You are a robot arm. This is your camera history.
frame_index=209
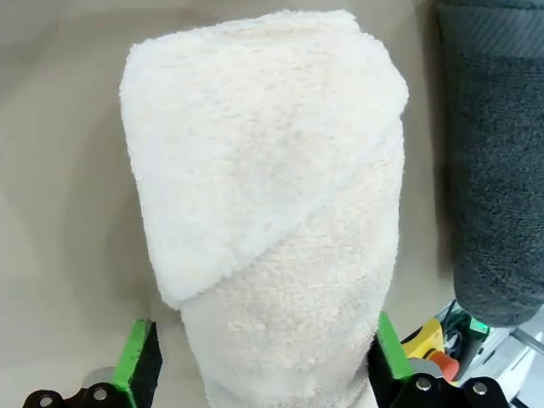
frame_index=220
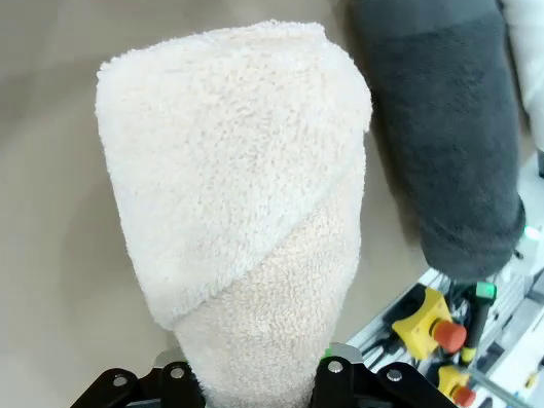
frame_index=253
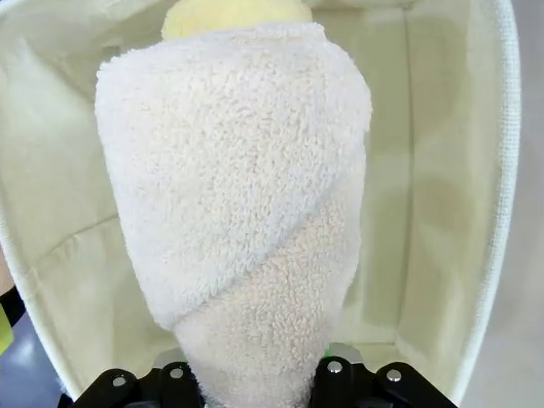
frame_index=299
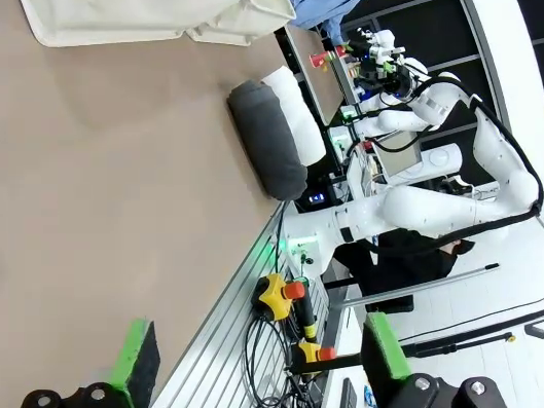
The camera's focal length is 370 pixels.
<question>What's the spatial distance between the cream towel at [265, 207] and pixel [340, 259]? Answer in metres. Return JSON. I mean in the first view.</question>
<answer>{"result_m": 0.024}</answer>
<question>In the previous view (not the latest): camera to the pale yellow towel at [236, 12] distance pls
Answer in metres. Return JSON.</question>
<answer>{"result_m": 0.159}</answer>
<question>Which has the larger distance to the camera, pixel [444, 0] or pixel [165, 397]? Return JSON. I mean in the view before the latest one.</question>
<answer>{"result": "pixel [444, 0]"}</answer>
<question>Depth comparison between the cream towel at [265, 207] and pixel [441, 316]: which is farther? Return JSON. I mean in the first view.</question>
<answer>{"result": "pixel [441, 316]"}</answer>
